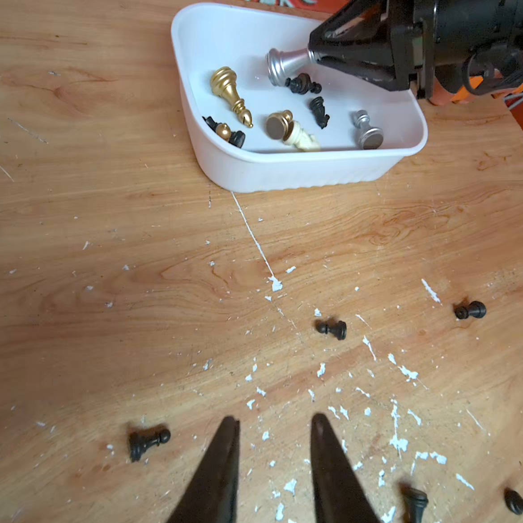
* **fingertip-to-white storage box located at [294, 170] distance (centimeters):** 20.1
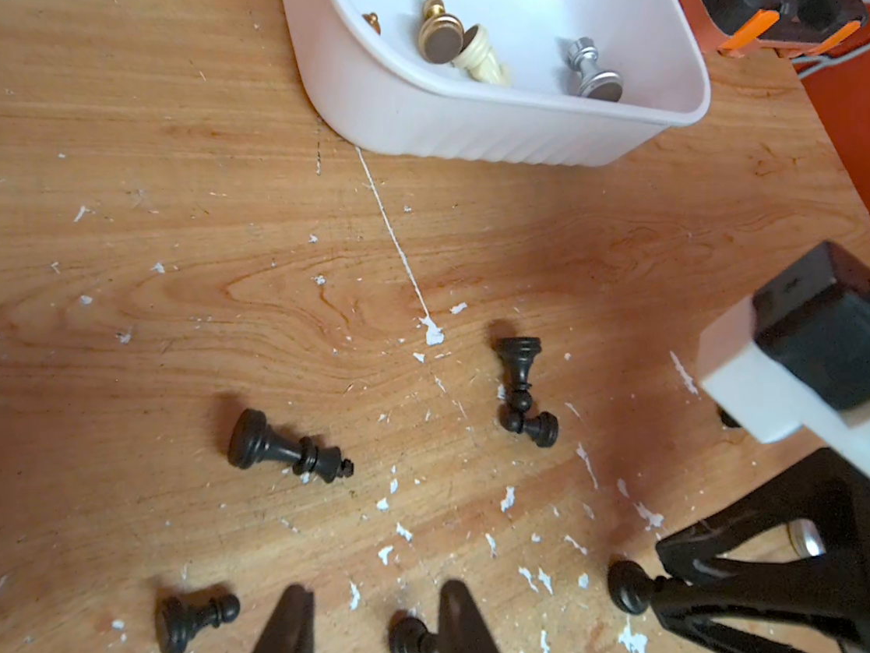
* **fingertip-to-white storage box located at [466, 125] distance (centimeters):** 19.9
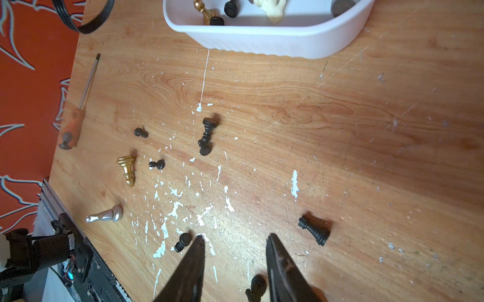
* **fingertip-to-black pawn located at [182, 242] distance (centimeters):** 18.3
